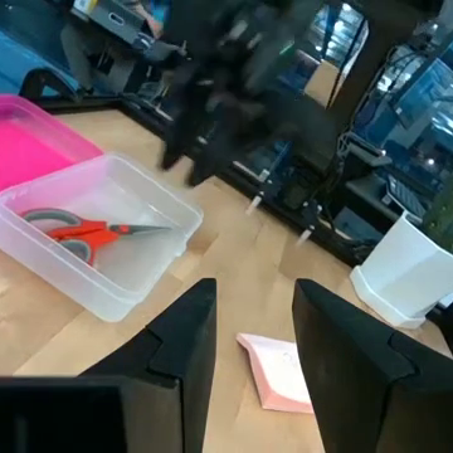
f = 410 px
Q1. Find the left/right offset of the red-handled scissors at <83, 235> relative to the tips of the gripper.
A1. 13.3 cm to the left

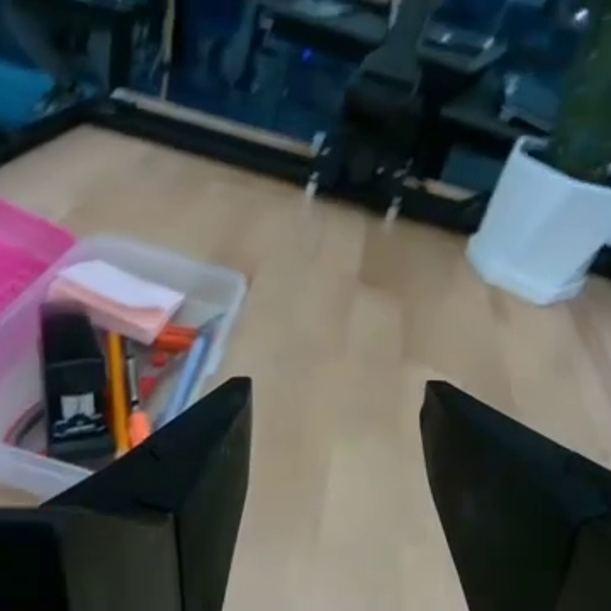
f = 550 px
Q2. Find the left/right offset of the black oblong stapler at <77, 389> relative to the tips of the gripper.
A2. 12.4 cm to the left

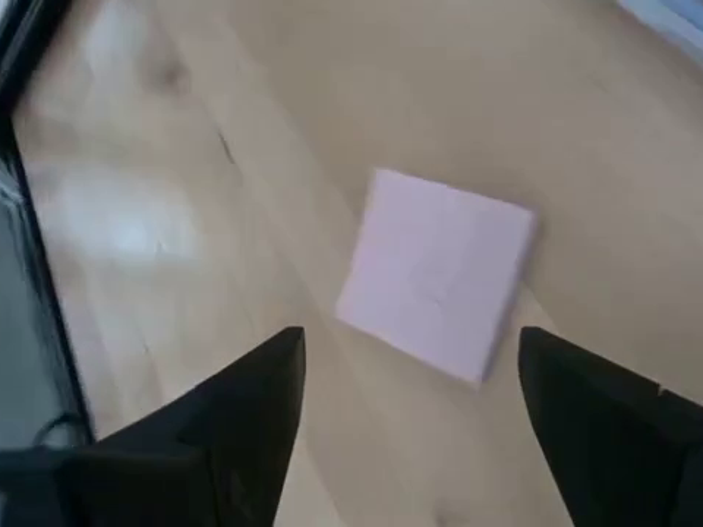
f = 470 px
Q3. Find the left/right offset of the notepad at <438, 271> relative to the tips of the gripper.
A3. 1.8 cm to the right

